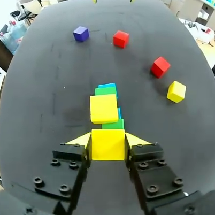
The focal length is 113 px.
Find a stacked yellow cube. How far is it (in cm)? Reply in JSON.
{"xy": [103, 109], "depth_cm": 12.8}
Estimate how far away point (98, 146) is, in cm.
9.9
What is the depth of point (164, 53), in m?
0.271
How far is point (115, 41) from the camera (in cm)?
27.0
